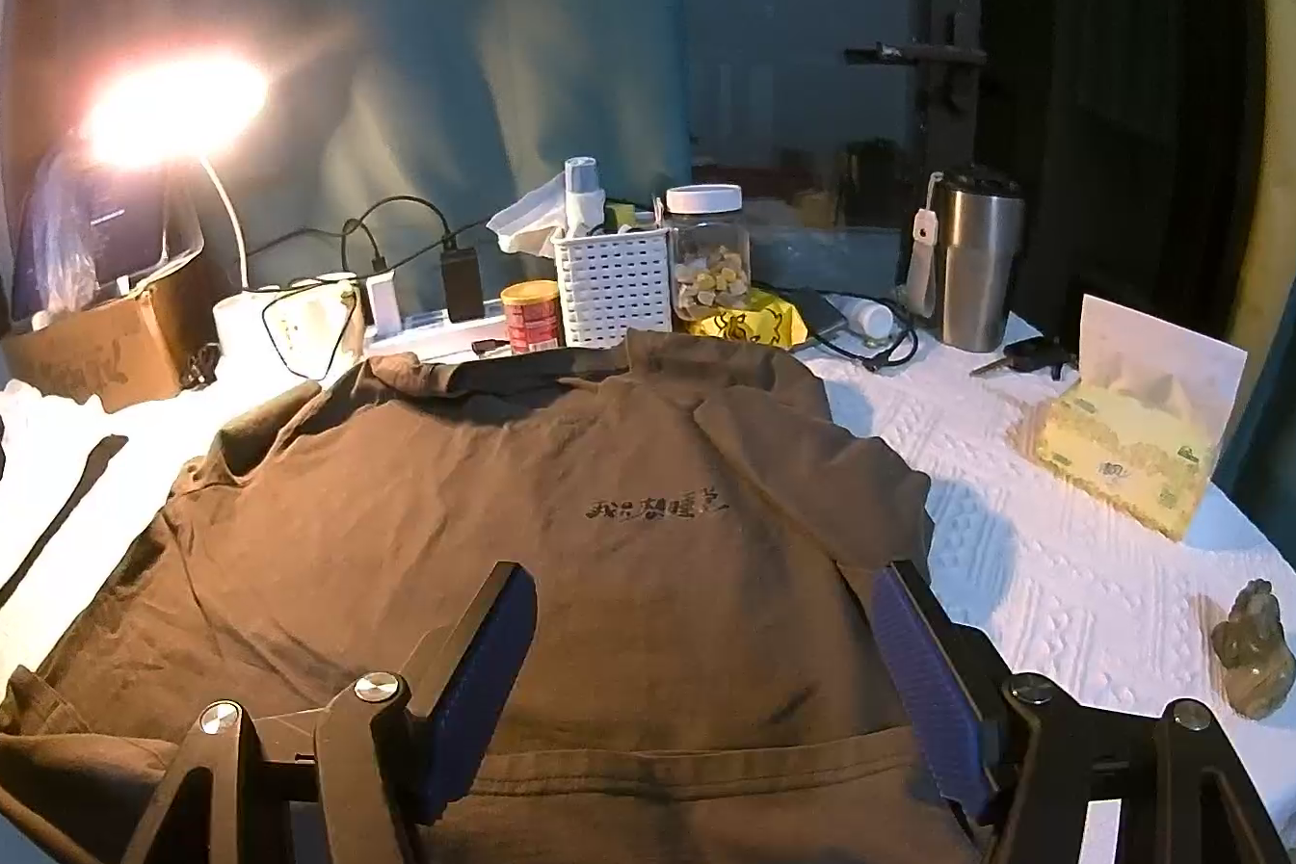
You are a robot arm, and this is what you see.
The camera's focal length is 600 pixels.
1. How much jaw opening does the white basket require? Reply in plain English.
My estimate is 9.4 centimeters.
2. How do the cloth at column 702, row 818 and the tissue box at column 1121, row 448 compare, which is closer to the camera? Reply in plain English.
The cloth is nearer.
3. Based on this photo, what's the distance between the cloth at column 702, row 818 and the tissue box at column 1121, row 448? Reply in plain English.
Roughly 30.4 centimeters in a straight line.
